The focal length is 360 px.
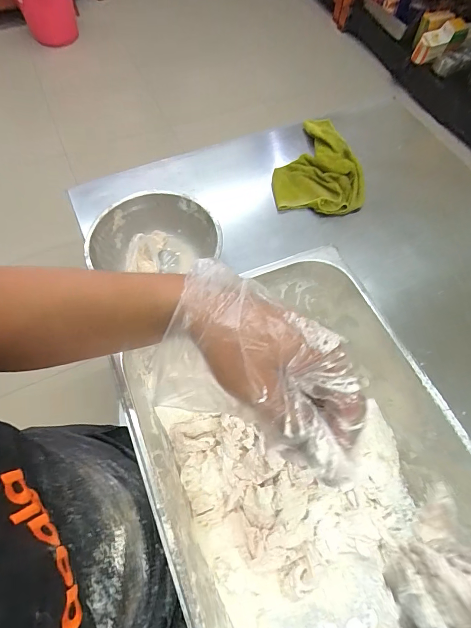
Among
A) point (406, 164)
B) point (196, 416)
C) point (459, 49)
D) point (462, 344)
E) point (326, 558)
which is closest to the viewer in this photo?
point (326, 558)

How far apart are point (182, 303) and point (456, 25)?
2538 mm

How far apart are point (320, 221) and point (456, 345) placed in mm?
316

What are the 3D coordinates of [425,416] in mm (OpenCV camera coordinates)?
(218, 117, 411)

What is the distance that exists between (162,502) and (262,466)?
149 millimetres

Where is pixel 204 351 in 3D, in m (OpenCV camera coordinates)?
(-0.019, 0.022, 0.212)

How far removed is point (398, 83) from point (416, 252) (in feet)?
7.204

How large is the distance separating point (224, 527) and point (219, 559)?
3.3 cm

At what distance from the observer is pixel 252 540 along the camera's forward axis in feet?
1.347

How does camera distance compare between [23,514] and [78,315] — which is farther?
[78,315]

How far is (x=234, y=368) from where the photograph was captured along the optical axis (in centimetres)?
20.2

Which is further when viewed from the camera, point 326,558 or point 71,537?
point 326,558

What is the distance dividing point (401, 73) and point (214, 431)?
8.339ft

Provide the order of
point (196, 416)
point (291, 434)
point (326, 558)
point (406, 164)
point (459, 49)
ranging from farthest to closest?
point (459, 49), point (406, 164), point (196, 416), point (326, 558), point (291, 434)

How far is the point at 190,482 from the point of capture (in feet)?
1.486

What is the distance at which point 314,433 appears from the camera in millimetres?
213

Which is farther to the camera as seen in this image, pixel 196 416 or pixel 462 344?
pixel 462 344

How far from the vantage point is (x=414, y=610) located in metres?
0.147

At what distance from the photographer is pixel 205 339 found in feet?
0.687

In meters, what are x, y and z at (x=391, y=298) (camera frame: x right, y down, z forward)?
(0.270, -0.026, 0.619)

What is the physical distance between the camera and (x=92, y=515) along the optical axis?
290 millimetres

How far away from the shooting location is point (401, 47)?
211.0 cm

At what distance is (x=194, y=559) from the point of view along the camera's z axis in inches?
13.78
